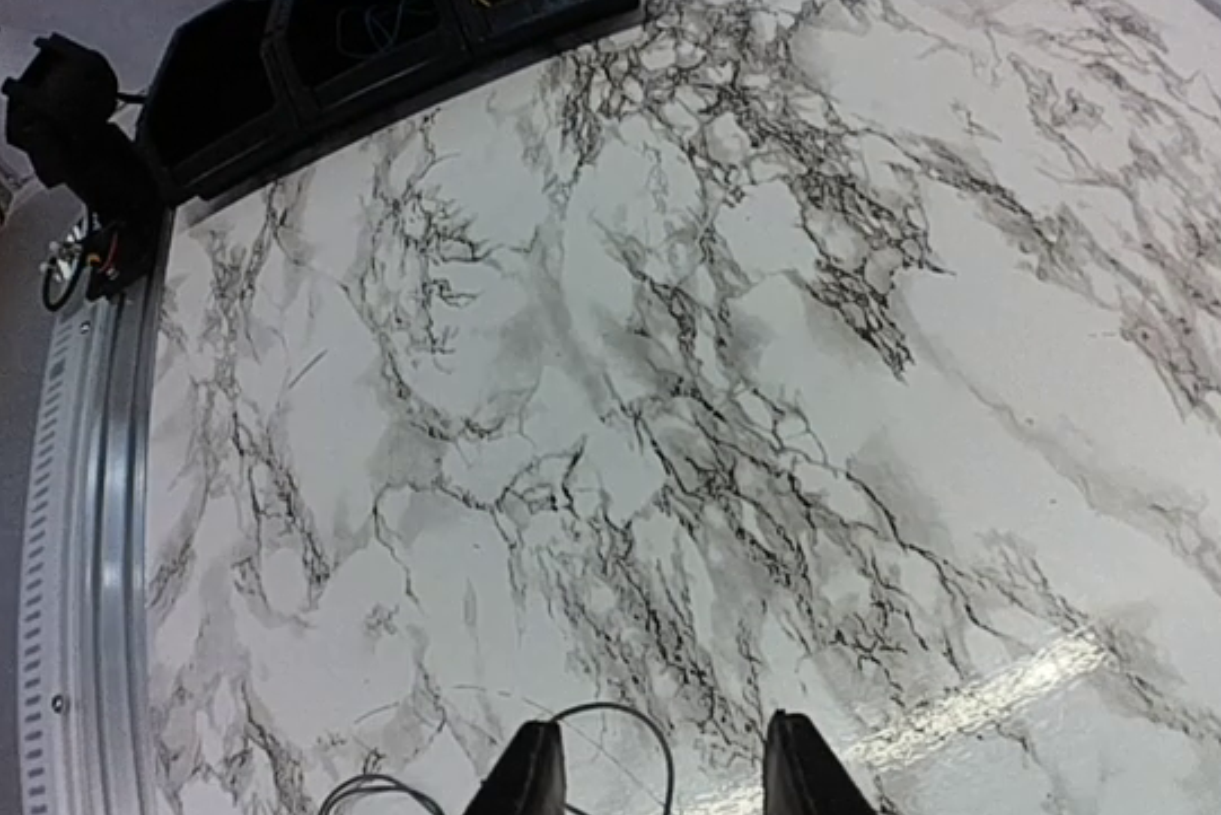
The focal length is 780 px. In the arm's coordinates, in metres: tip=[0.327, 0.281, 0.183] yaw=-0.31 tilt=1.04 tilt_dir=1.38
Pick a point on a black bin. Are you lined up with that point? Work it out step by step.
Black bin: at (513, 21)
Where the gripper would land if it went straight down: (767, 781)
Offset right in the image ≈ -0.118 m
Offset up in the image ≈ 0.410 m
Image right, in the arm's axes = (cos(yaw), sin(yaw)) = (cos(-0.31), sin(-0.31)) = (0.952, -0.305)
Image up, in the arm's axes = (-sin(yaw), cos(yaw)) = (0.305, 0.952)
Move = offset right · image right + offset up · image up = -0.118 · (0.952, -0.305) + 0.410 · (0.305, 0.952) = (0.013, 0.426) m
New position = tip + move = (0.327, 0.281) + (0.013, 0.426) = (0.340, 0.707) m
Length of the move = √(0.013² + 0.426²) = 0.426 m
Lined up (within 0.02 m)? 0.426 ≥ 0.02, so no
